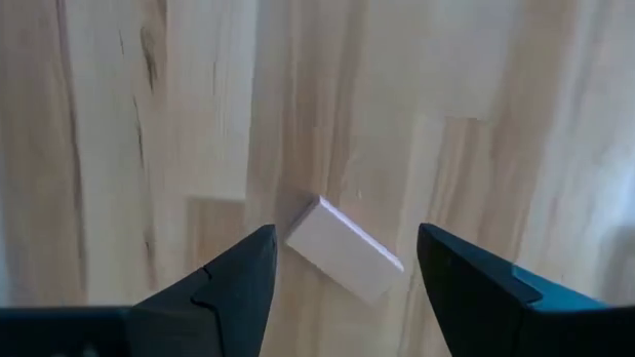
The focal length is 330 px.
Q: How far back from the lens is the spot at pixel <305, 300>? Answer in centimeters. Tell me briefly.
A: The depth is 19.9 cm.
Q: What distance separates the spot at pixel <115, 262> from the camera? Answer in centimeters. Tell me briefly.
A: Roughly 18.9 cm from the viewpoint.
Q: The spot at pixel <411, 136> — depth? Answer in centimeters. Tell me briefly.
A: I'd estimate 18.3 cm.
Q: please estimate depth for the tan block at <344, 250>
Answer in centimeters. Tell me briefly.
A: It's roughly 18.0 cm from the lens.
Q: Determine the distance from the tan block at <344, 250> to the spot at pixel <11, 268>. Answer in centimeters. Tell me briefly.
A: Just about 18.8 cm.
Q: I want to know how far the spot at pixel <493, 111> is from the camera. Answer in centimeters. Tell me briefly.
A: About 18.2 cm.
